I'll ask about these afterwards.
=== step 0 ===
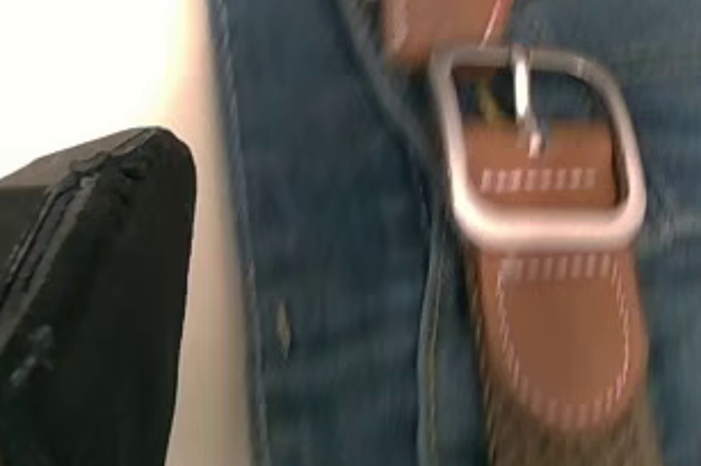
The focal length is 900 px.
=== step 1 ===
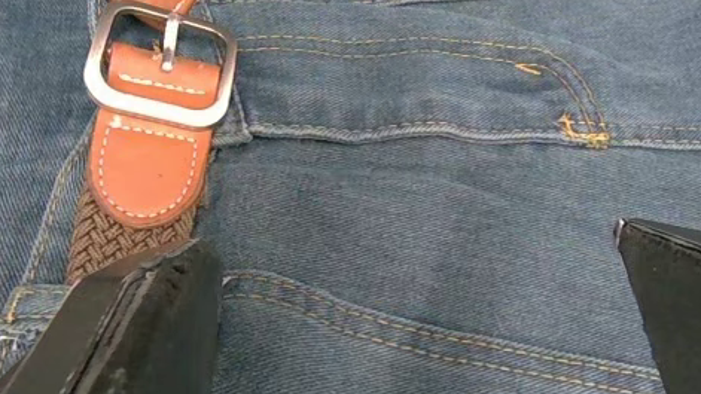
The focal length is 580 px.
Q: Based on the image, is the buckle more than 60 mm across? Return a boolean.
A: False
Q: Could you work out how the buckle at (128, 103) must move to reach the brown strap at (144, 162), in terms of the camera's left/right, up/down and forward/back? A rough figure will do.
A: Right 4 mm, down 14 mm and forward 0 mm
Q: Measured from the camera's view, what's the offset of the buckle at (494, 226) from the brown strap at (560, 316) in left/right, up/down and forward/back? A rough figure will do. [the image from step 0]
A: Left 10 mm, up 14 mm and forward 3 mm
